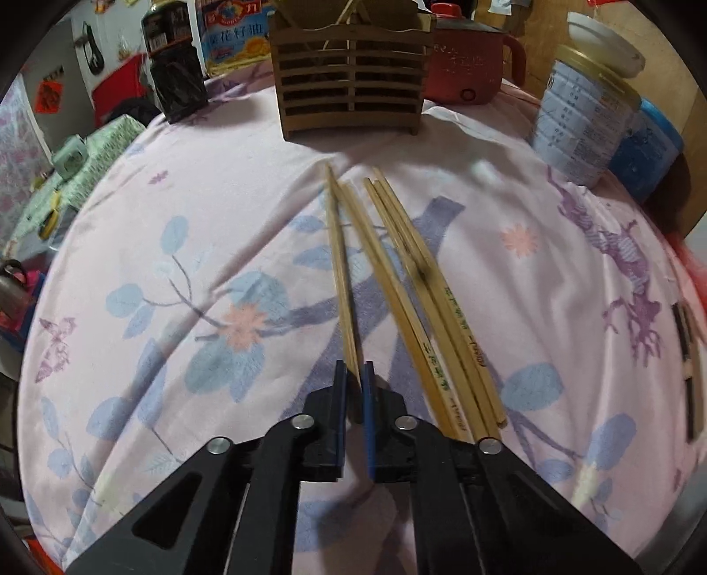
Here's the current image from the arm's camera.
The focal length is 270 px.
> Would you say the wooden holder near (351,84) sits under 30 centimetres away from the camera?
yes
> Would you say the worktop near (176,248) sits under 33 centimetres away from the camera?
yes
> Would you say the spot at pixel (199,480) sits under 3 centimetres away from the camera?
no
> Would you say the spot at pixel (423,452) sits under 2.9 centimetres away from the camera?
no
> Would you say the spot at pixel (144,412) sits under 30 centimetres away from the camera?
yes
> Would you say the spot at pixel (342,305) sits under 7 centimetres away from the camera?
no
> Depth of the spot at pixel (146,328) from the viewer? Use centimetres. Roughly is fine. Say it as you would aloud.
thirteen centimetres
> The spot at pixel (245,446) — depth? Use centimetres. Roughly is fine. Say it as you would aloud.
seven centimetres
